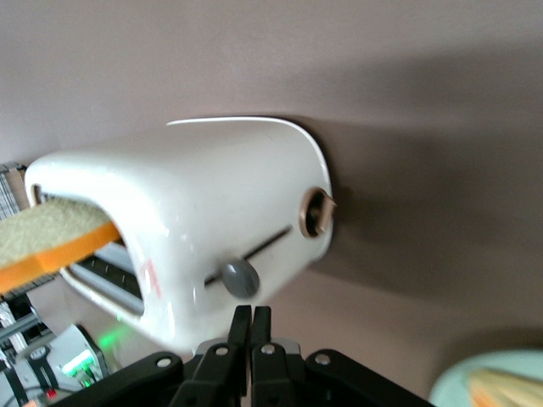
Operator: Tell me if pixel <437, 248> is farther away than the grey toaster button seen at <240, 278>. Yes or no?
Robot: Yes.
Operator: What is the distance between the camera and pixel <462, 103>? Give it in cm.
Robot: 20.5 centimeters.
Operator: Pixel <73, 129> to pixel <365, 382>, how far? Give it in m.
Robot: 0.617 meters.
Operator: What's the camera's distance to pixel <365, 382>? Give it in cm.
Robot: 9.0 centimeters.
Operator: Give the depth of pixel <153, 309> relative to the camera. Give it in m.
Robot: 0.194 meters.
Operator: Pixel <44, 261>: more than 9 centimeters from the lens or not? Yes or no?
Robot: Yes.
